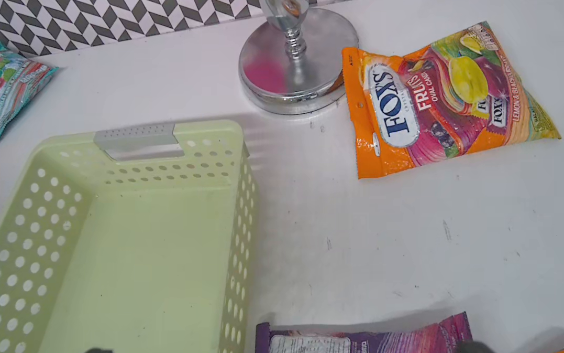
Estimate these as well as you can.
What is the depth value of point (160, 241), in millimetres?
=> approximately 341 mm
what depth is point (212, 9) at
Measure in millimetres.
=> approximately 487 mm
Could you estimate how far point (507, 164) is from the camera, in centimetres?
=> approximately 32.9 cm
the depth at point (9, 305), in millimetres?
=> approximately 294 mm
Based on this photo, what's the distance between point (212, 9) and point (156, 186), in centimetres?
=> approximately 26.5 cm
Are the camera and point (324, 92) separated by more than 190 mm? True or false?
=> true
